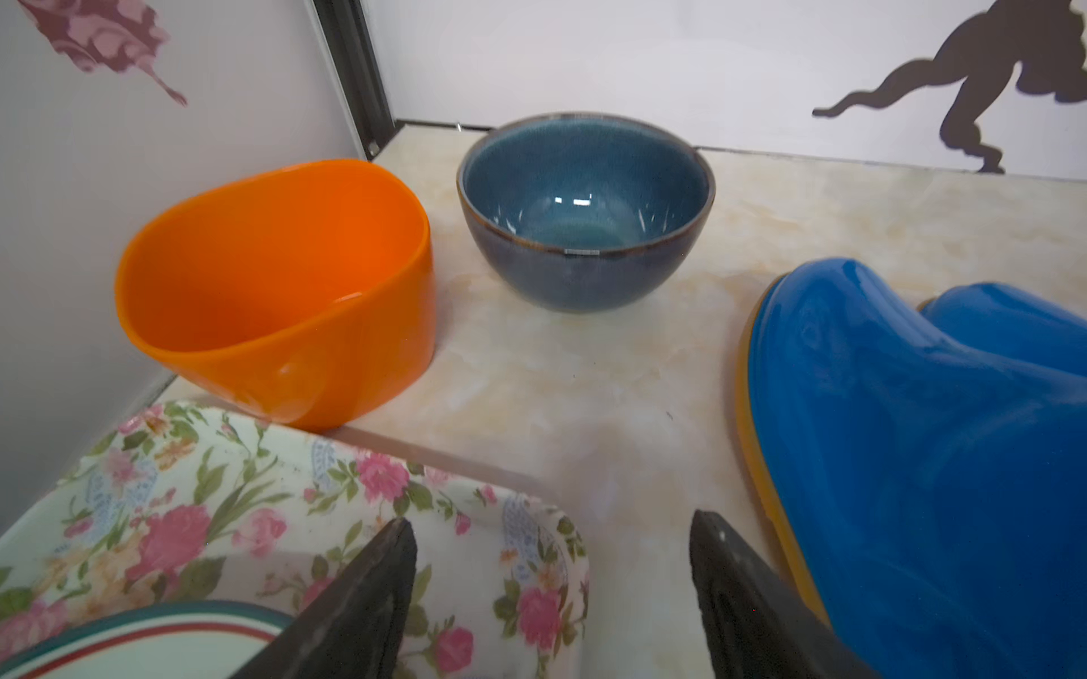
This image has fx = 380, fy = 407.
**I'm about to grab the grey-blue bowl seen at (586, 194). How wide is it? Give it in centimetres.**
13.0 centimetres or so.

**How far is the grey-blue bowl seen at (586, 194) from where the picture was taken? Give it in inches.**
10.6 inches.

